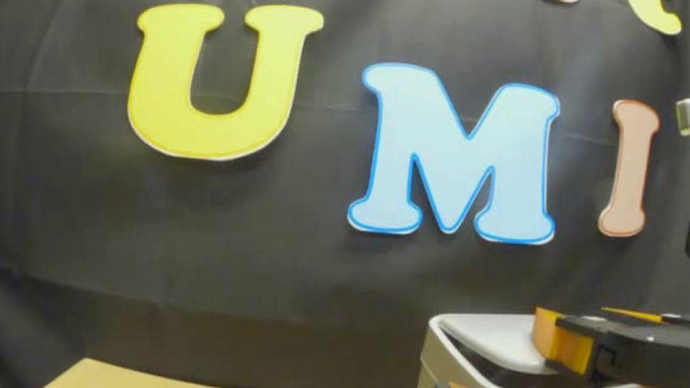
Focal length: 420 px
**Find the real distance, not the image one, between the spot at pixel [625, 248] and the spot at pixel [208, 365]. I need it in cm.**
89.5 cm.

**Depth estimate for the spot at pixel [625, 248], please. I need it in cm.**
72.5 cm.

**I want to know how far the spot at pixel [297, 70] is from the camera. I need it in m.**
0.706 m.

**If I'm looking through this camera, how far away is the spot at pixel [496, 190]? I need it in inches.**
28.5 in.

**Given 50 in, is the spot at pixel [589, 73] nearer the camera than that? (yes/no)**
Yes.

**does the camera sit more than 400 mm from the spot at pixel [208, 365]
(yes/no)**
Yes.

